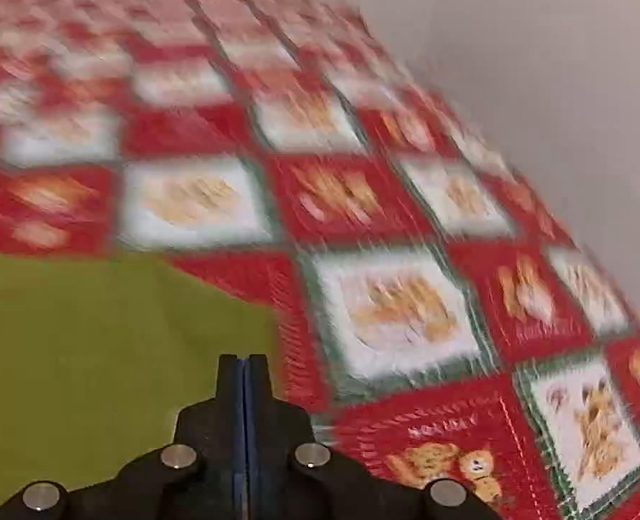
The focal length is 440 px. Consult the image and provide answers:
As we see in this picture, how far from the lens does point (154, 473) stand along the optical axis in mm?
67

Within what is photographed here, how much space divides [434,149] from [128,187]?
25.1cm

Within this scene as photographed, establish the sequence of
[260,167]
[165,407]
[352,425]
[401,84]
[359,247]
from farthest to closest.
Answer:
[401,84], [260,167], [359,247], [352,425], [165,407]

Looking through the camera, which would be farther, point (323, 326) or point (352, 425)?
point (323, 326)

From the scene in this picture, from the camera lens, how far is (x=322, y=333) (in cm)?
19.8

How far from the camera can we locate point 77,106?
318 mm

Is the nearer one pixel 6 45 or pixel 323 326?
pixel 323 326

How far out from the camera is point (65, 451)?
12.4 centimetres

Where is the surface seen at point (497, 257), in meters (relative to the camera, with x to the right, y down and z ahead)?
(0.117, -0.002, 0.272)

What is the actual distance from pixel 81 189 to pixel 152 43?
12.55 inches

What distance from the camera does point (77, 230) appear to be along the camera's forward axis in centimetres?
21.6

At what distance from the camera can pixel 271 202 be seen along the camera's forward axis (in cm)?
26.1

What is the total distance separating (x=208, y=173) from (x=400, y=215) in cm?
12.5

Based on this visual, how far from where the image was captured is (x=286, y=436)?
0.085m

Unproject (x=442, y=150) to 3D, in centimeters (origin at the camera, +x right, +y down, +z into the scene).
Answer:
(11.0, -9.4, 37.0)

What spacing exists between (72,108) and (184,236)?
20.1cm

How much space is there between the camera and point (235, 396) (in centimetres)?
9.7

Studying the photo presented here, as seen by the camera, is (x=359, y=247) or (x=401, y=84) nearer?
(x=359, y=247)

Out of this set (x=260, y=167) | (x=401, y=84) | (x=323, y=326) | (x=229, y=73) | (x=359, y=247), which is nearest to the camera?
(x=323, y=326)

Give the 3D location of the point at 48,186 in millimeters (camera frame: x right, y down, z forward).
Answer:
(-170, -47, 238)

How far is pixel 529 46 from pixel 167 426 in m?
1.430

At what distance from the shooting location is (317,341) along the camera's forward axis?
194 mm

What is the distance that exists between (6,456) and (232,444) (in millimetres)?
103
